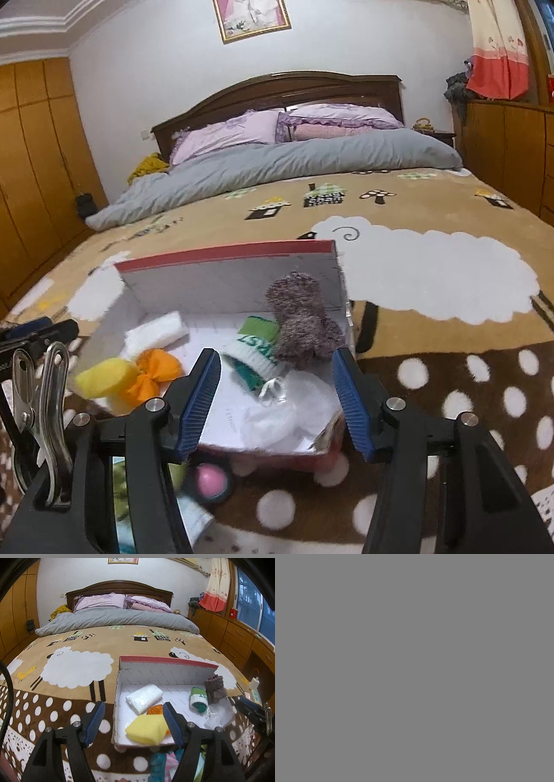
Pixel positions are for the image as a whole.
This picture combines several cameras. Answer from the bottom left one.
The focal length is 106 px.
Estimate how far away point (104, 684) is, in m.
0.279
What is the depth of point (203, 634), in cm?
147.8
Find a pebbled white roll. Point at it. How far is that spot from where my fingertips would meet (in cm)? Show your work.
Where the fingertips would meet: pixel (132, 703), depth ≈ 13.1 cm
Pebbled white roll: pixel (144, 700), depth ≈ 22.2 cm
Forward = object depth − fingertip depth = 22.2 − 13.1 = 9.1 cm
Right of the fingertips ≈ 2.5 cm
Down from the fingertips ≈ 1.7 cm
Distance = √(forward² + right² + down²) = √(9.1² + 2.5² + 1.7²) = 9.6 cm
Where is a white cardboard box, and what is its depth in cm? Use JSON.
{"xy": [165, 677], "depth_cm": 26.4}
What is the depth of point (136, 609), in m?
1.203
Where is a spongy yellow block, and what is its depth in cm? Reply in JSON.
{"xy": [146, 730], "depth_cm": 14.2}
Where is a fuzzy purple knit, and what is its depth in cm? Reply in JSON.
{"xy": [215, 689], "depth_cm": 20.0}
